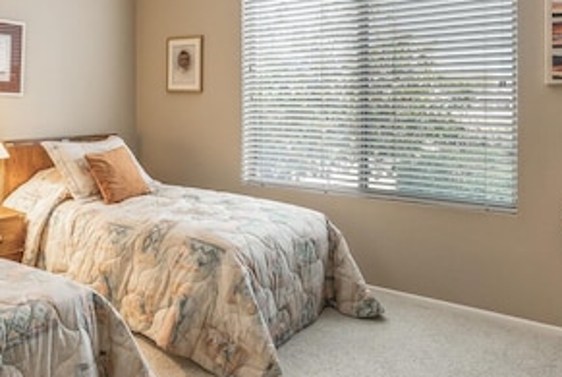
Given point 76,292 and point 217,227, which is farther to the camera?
point 217,227

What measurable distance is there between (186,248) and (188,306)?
0.91ft

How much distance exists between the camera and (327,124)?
13.6 feet

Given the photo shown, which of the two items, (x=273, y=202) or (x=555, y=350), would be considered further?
(x=273, y=202)

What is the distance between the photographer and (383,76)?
386 cm

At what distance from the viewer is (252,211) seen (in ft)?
11.5

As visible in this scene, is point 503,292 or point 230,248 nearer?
point 230,248

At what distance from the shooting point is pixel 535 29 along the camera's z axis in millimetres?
3364

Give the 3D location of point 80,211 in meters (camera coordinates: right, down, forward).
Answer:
(-1.21, 0.14, 3.46)

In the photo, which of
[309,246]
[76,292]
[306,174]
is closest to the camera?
[76,292]

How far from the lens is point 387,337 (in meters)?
3.42

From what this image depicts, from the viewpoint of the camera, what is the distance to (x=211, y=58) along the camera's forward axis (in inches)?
179

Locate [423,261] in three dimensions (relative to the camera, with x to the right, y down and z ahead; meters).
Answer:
(0.84, 0.43, 3.90)

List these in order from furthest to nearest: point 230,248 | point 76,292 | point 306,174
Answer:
point 306,174 → point 230,248 → point 76,292

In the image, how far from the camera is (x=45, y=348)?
6.64 feet

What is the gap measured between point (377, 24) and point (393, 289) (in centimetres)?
169

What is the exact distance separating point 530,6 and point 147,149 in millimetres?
3050

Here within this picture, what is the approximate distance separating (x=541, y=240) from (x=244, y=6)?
247 cm

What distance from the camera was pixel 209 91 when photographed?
4.60 metres

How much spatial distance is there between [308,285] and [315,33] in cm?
173

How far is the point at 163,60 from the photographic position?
4772 mm

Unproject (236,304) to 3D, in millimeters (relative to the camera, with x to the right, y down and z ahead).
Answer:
(-220, 525, 2820)

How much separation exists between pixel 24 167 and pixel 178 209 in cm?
129
